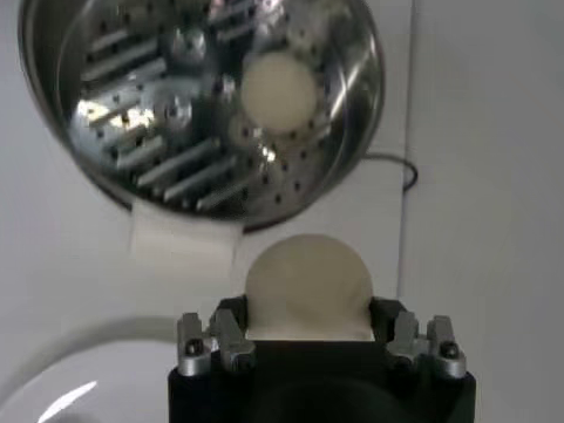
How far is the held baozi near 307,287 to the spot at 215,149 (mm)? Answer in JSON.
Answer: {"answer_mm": 201}
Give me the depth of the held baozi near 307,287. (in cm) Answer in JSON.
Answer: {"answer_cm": 21.8}
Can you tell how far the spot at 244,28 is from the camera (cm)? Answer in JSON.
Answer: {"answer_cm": 38.5}
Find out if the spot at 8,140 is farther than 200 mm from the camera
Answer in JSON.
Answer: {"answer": true}
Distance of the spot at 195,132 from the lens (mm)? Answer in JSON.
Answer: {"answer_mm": 372}
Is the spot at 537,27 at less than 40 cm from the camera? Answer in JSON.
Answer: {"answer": false}
